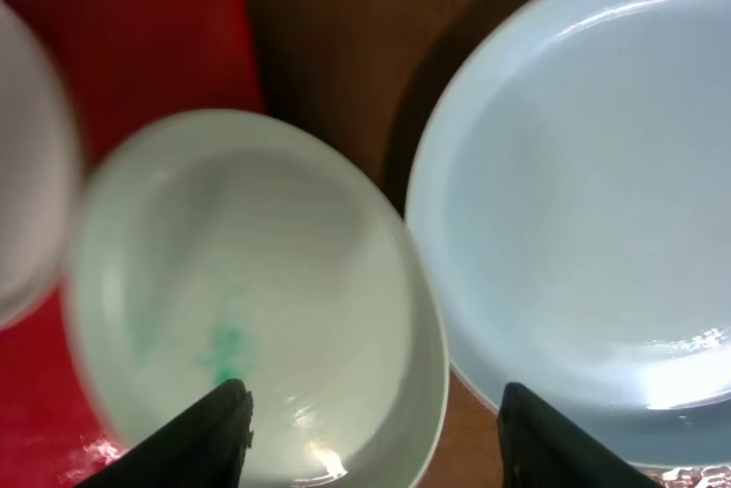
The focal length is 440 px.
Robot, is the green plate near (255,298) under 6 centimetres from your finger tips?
no
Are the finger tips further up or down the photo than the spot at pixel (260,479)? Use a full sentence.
The finger tips are further up in the photo.
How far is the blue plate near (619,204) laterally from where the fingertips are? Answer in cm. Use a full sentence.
Lining my fingers up with the blue plate near (619,204) takes a sideways move of 9.8 centimetres to the right.
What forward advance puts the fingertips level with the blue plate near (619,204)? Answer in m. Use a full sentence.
Depth-wise, along the approach, the blue plate near (619,204) lies in front of the fingers by 0.094 metres.
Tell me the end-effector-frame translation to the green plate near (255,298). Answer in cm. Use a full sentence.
The TCP reaches the green plate near (255,298) after a tool-frame translation of 5.6 centimetres to the left, 4.0 centimetres down and 10.7 centimetres forward.
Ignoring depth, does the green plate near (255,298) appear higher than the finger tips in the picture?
Yes.
